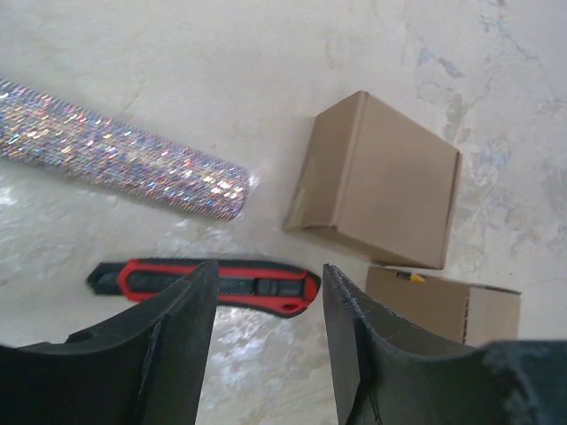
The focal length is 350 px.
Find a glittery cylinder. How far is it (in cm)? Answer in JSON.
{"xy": [54, 135], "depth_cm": 17.8}
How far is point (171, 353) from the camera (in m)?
0.085
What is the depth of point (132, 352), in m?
0.064
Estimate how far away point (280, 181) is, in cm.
27.4
